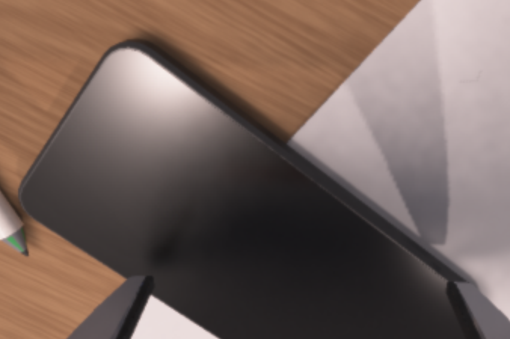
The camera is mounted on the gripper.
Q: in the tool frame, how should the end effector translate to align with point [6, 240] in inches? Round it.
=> left 4; up 0
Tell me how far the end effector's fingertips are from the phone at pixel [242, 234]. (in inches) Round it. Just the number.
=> 1
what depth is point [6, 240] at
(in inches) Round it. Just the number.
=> 6
